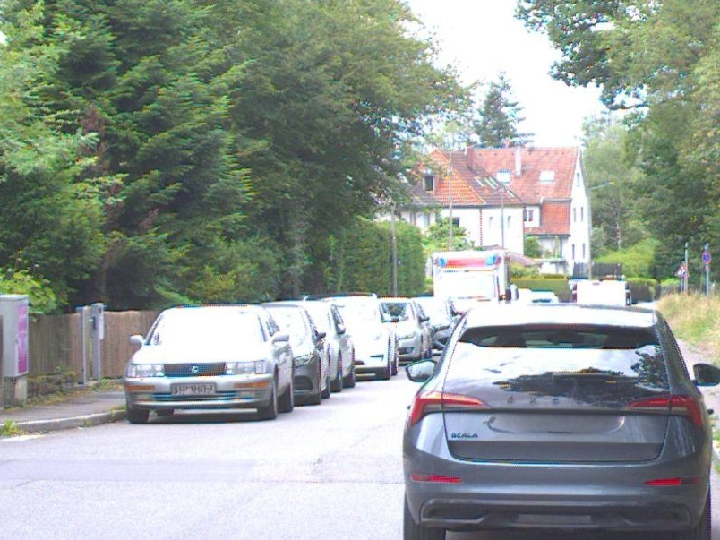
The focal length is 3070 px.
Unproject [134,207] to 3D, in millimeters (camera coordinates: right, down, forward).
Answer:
(-3665, -1012, 50284)

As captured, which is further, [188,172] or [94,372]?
[188,172]

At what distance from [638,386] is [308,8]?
4987 centimetres

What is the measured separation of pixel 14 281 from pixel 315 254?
32.7 meters

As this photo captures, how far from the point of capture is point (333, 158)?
7296 centimetres

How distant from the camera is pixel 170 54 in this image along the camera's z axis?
5253 centimetres

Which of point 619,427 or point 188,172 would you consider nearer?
point 619,427

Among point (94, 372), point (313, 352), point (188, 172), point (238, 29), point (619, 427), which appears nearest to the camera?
point (619, 427)

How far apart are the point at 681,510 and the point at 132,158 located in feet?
117

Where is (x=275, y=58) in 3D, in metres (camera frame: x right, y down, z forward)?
(-1.77, -4.40, 64.76)

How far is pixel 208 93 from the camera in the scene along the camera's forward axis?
5142 cm

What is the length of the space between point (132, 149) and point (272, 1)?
48.8 ft

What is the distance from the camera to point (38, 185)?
4239 cm

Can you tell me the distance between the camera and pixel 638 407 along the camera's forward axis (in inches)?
625

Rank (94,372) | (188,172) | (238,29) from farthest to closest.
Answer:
(238,29), (188,172), (94,372)

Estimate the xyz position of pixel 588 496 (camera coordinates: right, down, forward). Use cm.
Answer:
(119, 117, 1588)

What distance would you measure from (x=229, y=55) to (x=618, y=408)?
3827 cm

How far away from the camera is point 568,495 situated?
15.9 m

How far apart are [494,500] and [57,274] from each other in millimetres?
26713

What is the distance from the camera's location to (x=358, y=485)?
79.3 ft

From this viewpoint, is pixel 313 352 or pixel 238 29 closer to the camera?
pixel 313 352

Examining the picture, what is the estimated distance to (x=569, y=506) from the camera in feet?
52.1

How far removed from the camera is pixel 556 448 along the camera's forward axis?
15978 millimetres
